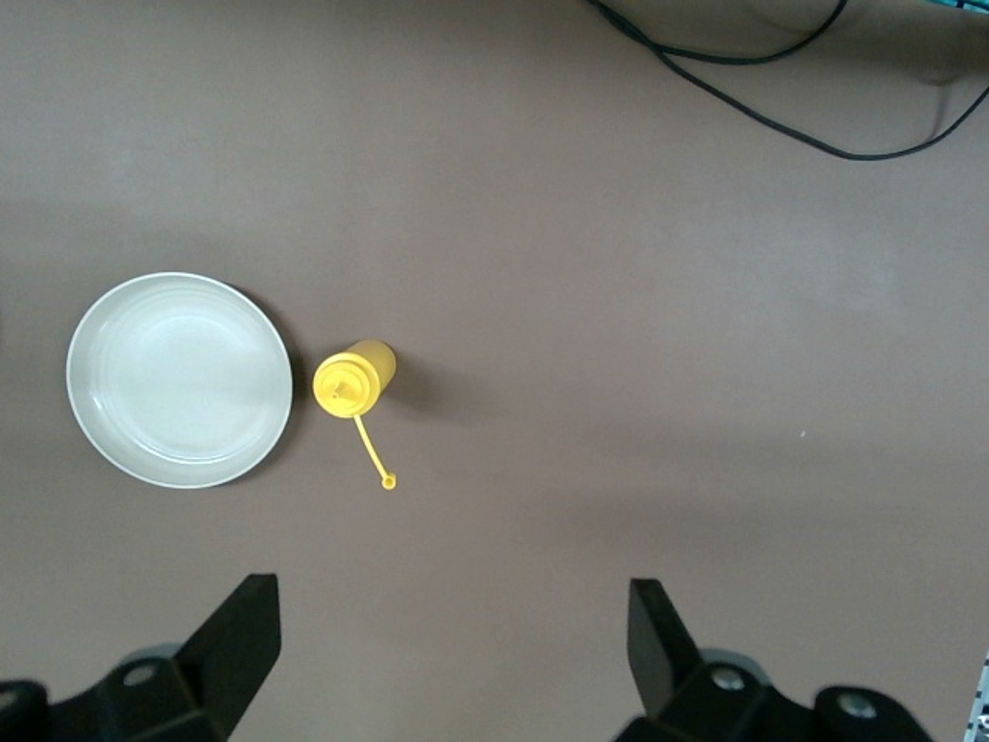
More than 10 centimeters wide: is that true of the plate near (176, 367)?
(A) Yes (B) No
(A) Yes
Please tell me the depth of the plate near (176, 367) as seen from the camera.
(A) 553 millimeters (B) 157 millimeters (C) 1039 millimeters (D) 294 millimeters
(A) 553 millimeters
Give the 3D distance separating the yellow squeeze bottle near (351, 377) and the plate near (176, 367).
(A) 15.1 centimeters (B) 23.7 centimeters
(B) 23.7 centimeters
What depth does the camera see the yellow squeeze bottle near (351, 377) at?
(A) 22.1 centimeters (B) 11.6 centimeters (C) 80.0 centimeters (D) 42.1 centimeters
(D) 42.1 centimeters
